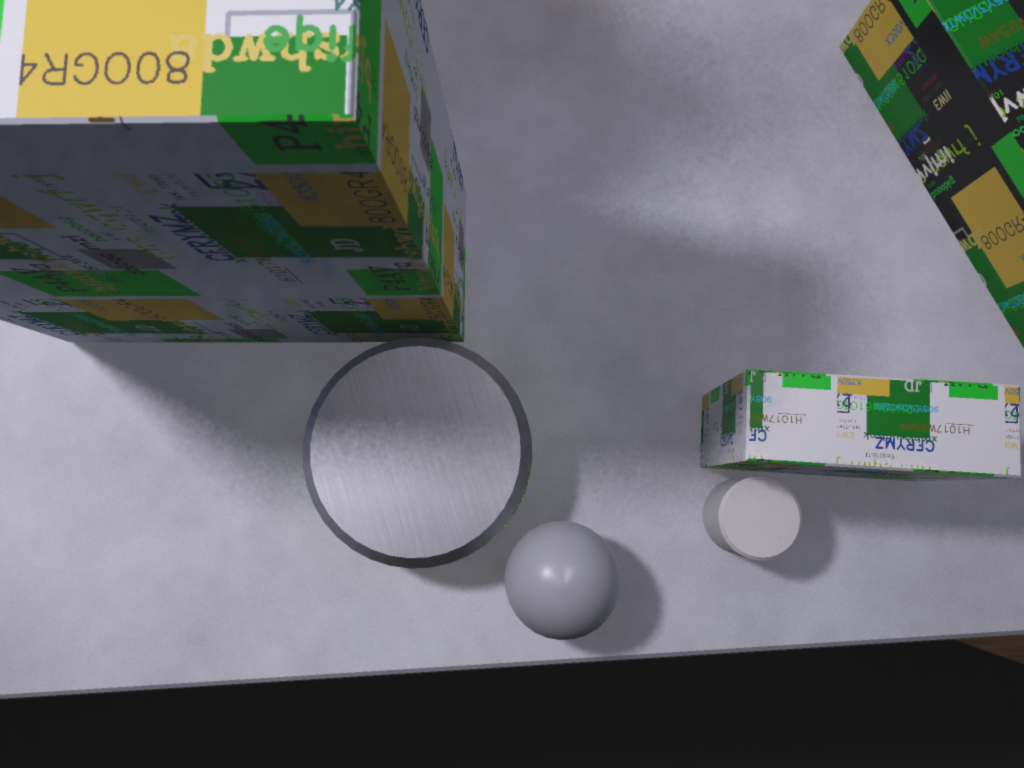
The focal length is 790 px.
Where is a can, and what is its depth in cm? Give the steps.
Pixel: (417, 453)
Edges: (418, 338), (418, 567)
Apparent size = 567 - 338 = 229 px
Real size: about 8.3 cm
Distance = focal length * real size / apparent size = 790 * 8.3 / 229 = 28.6 cm
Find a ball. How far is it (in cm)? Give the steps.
Pixel: (562, 580)
Edges: (563, 521), (563, 639)
Apparent size = 639 - 521 = 118 px
Real size: about 4.1 cm
Distance = focal length * real size / apparent size = 790 * 4.1 / 118 = 27.4 cm
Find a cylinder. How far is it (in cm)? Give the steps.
Pixel: (753, 517)
Edges: (703, 519), (801, 519)
Apparent size = 801 - 703 = 98 px
Real size: about 3.6 cm
Distance = focal length * real size / apparent size = 790 * 3.6 / 98 = 29.0 cm
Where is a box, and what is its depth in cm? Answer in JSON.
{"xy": [862, 427], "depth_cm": 24.7}
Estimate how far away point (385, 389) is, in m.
0.291
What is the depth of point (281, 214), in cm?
17.7
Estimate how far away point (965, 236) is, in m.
0.321
